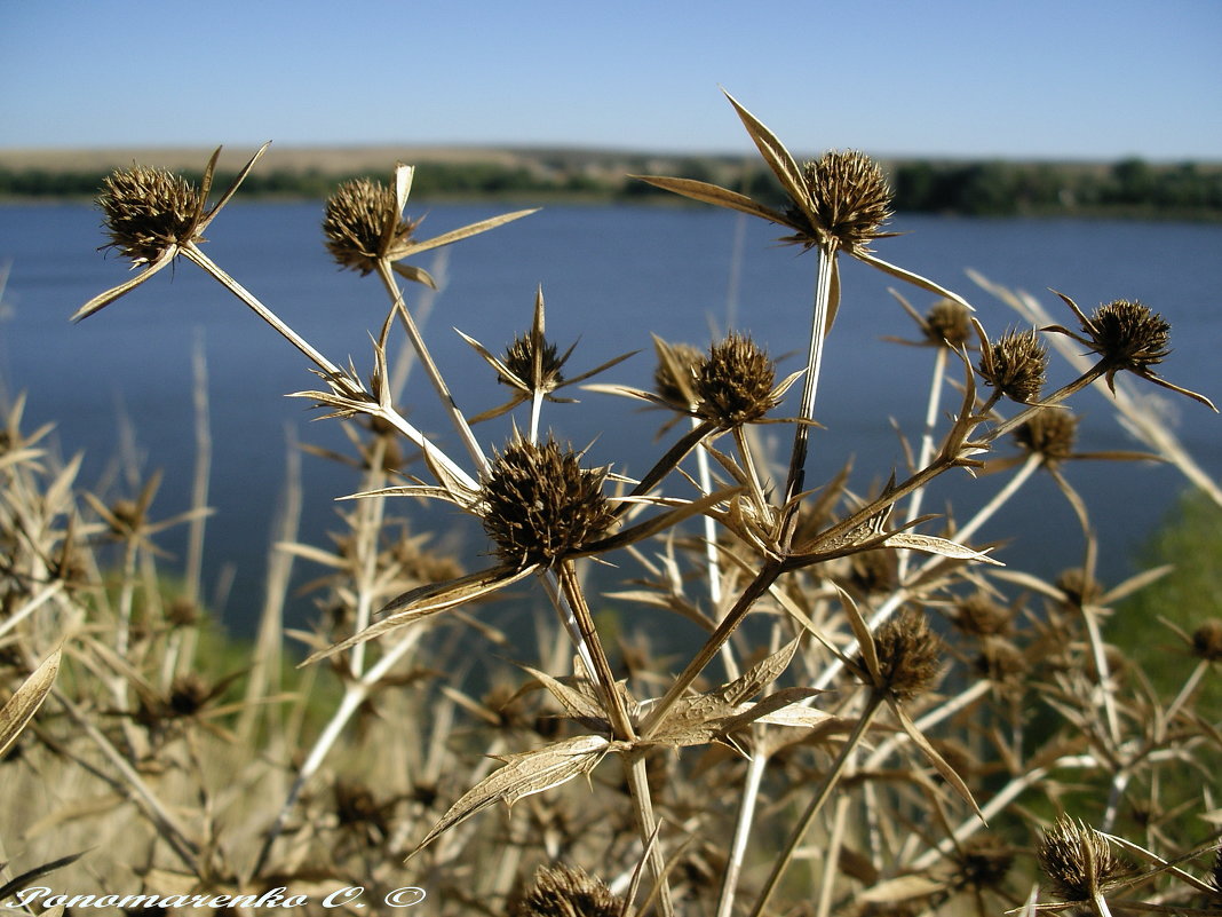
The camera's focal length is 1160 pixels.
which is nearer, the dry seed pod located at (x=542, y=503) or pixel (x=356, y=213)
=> dry seed pod located at (x=542, y=503)
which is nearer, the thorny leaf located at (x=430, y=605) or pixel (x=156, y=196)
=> thorny leaf located at (x=430, y=605)
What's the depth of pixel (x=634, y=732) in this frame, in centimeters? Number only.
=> 12.7
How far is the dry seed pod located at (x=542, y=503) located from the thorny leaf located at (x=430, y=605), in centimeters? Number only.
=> 1.6
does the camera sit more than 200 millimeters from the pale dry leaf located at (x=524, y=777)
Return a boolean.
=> False
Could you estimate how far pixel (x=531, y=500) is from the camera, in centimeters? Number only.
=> 11.8
